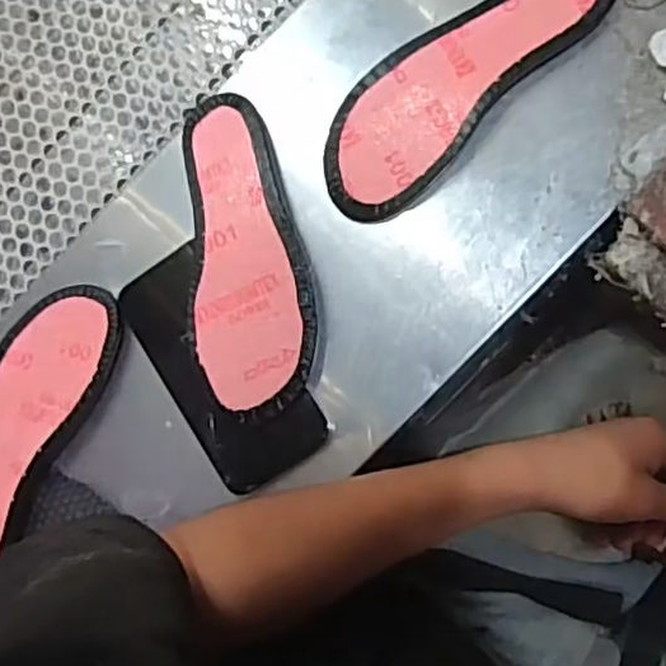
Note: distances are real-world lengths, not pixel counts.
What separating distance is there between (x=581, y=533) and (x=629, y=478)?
9.6cm

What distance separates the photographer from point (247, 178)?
1.684ft

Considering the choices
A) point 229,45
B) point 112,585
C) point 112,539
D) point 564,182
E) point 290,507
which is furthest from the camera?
point 229,45

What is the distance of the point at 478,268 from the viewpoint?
1.618 ft

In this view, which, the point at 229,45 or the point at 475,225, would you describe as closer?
the point at 475,225

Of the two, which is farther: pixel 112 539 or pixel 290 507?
pixel 290 507

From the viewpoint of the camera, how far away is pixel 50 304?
54.7 centimetres

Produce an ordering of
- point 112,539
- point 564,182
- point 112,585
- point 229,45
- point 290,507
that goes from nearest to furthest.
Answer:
point 112,585, point 112,539, point 290,507, point 564,182, point 229,45

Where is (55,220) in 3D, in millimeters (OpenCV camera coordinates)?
(-207, -84, 608)

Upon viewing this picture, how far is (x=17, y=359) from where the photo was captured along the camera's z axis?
0.548m

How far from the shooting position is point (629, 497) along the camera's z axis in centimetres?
45.3

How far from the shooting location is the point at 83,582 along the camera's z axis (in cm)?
28.3

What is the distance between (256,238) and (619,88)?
0.814 ft

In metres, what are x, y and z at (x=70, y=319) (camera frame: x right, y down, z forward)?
(-0.173, -0.009, 0.537)

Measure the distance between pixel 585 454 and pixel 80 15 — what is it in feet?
1.619

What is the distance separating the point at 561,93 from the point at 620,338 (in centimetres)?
17.2

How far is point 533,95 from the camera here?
1.637ft

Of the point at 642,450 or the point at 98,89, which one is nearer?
the point at 642,450

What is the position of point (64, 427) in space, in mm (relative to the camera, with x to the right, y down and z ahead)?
(-175, 62, 530)

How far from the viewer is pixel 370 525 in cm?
44.3

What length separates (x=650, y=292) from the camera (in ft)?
1.504

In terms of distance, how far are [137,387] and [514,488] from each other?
25.2 centimetres

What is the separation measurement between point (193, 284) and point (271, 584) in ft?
0.637
